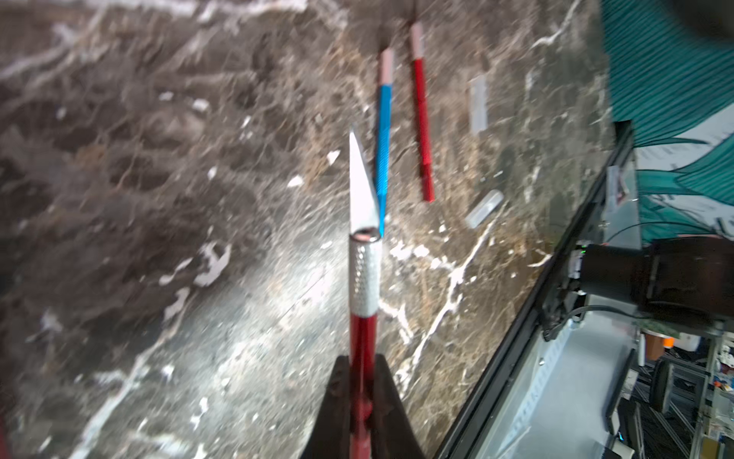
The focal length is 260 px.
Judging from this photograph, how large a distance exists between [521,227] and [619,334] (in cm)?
47.0

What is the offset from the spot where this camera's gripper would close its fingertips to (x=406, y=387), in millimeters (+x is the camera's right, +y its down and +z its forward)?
(37, 74, 112)

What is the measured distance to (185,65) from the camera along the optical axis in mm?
115

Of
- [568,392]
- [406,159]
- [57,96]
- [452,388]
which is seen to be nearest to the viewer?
[57,96]

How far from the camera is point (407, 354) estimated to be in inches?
8.09

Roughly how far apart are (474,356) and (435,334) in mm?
69

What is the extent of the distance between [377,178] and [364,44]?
0.079 meters

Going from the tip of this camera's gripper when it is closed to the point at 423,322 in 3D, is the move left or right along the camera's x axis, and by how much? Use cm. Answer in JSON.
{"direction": "right", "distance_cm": 5.2}

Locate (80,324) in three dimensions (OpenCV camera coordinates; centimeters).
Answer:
(-11.3, 3.9, 10.3)

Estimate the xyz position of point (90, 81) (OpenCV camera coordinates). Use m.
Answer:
(-0.105, -0.051, 0.100)

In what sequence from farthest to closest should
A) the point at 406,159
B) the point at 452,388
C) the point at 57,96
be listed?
the point at 452,388, the point at 406,159, the point at 57,96

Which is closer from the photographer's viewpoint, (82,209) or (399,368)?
(82,209)

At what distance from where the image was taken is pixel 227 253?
130 millimetres

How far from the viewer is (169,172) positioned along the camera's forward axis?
0.379 feet

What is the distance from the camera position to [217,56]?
0.122 metres

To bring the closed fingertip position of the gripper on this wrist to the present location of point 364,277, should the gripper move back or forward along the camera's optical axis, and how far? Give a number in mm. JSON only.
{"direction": "back", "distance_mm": 26}

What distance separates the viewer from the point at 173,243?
11.8 cm

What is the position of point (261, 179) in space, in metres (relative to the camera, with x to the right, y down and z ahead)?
(-0.052, -0.021, 0.136)

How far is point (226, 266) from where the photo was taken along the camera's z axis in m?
0.131

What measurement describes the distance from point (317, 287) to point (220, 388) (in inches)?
2.67

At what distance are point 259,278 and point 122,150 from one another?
0.257 ft

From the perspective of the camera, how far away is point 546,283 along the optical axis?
323mm

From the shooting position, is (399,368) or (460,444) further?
(460,444)

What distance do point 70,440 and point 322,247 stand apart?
0.424 ft

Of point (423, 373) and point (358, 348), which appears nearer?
point (358, 348)

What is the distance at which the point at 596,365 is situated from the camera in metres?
0.457

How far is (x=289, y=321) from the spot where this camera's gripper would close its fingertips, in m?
0.069
